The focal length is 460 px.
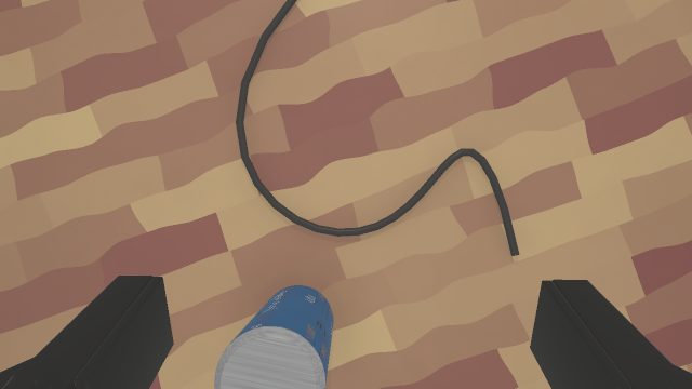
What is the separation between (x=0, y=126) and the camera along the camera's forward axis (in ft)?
1.163

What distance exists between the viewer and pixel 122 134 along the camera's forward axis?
0.354 m

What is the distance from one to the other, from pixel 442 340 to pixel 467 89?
0.635 feet

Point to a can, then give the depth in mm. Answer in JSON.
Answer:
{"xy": [281, 345], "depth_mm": 215}

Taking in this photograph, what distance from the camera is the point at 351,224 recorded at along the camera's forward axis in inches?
13.81

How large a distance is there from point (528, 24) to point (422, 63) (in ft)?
0.289

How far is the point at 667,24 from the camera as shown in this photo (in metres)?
0.356

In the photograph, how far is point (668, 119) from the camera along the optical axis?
1.159ft

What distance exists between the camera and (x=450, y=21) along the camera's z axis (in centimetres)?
35.7

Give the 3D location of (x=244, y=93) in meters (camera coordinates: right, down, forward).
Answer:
(-0.077, -0.077, 0.349)

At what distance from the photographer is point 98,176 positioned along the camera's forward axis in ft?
1.157

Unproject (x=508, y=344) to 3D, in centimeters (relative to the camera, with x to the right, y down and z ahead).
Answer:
(12.3, 11.3, 34.7)

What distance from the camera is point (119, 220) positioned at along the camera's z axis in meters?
0.351

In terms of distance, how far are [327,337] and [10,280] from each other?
0.260 m

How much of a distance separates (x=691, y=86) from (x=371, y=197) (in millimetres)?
261
